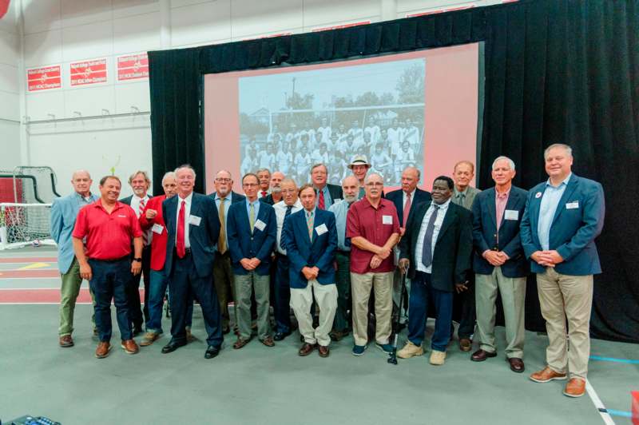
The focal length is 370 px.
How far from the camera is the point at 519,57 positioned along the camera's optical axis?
13.4 ft

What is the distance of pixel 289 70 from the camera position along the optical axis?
18.0ft

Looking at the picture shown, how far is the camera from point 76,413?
2.40 meters

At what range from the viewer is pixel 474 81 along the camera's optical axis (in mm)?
4441

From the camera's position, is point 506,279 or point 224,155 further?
point 224,155

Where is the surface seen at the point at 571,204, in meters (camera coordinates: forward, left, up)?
(2.62, -1.78, 0.05)

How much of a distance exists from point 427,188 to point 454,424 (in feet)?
10.1

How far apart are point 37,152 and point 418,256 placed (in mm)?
9647

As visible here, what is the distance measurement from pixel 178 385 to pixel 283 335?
1.12 m

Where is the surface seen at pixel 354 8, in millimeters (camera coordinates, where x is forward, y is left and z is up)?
(5988, -562, 3298)

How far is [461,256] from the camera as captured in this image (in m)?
3.04

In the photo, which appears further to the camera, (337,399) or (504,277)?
(504,277)

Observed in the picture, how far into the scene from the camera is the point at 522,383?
9.05 ft

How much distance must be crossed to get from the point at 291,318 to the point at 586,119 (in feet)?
12.4

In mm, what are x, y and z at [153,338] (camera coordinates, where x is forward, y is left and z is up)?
(3605, 1613, -1224)

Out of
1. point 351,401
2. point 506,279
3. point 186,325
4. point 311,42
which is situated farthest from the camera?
point 311,42

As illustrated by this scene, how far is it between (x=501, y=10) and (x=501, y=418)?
13.4ft

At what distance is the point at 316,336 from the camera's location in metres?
3.33

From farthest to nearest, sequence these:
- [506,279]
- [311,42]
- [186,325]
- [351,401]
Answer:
1. [311,42]
2. [186,325]
3. [506,279]
4. [351,401]

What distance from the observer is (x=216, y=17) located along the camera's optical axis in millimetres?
6789

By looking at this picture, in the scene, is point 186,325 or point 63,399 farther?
point 186,325

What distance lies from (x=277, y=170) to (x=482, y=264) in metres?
3.45

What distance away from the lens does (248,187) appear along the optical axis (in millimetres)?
3422
